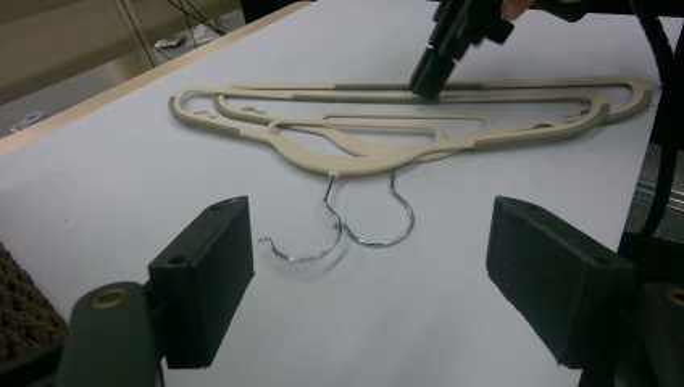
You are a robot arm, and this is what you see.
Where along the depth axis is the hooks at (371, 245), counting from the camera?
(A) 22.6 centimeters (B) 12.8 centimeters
A
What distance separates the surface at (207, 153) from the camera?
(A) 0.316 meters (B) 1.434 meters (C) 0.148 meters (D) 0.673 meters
A
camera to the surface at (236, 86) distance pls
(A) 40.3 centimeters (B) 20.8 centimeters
A
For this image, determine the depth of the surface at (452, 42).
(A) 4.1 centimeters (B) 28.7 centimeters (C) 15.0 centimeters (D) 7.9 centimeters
B
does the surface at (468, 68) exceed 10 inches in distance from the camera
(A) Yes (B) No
A
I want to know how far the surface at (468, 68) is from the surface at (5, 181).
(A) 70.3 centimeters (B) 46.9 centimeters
B
